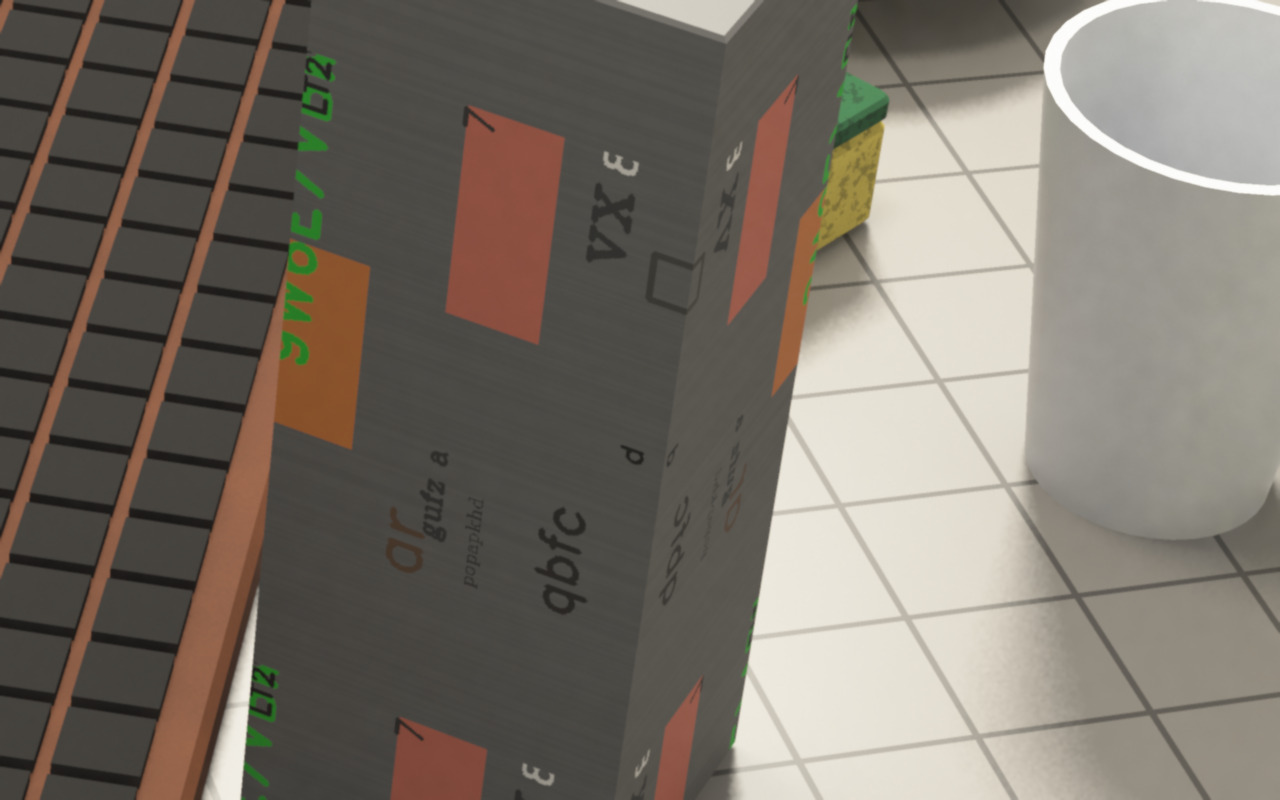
### depth of the cup at [1158, 267]
Use cm.
93.8

### Is the surface at [1080, 1] nearer the camera than the surface at [532, 295], or is it the reverse?
surface at [532, 295]

### Who's closer to the camera, the surface at [1268, 326] or the surface at [697, 307]?
surface at [697, 307]

### Which object lies further away from the lens, the surface at [311, 795] or the surface at [819, 295]?
surface at [819, 295]

### Checking: how far is the surface at [822, 252] from my camera right now in cm?
105.3

